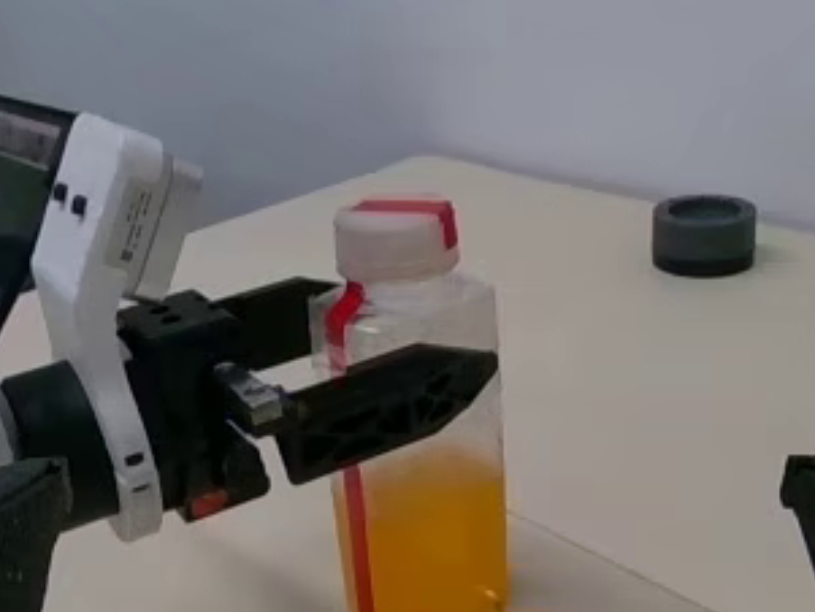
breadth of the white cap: 4 centimeters
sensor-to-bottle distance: 36 centimeters
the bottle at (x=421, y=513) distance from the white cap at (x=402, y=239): 10 centimeters
